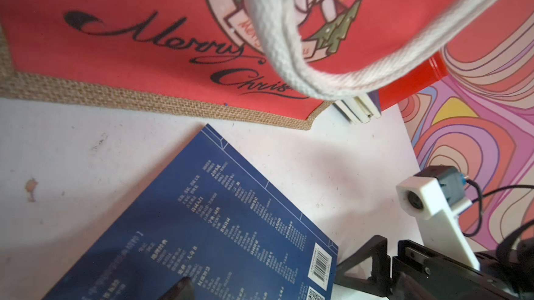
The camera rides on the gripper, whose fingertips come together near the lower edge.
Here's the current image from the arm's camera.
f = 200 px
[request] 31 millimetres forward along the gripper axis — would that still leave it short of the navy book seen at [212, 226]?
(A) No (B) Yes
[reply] B
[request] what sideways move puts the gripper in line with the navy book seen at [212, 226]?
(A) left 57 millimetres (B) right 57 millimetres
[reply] A
